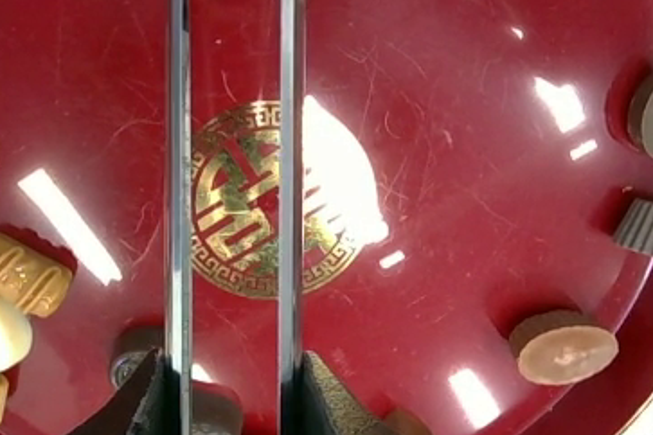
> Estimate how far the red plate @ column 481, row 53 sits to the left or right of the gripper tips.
Maybe 7.7 cm to the right.
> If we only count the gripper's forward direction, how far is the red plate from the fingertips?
11.5 cm in the pointing direction.
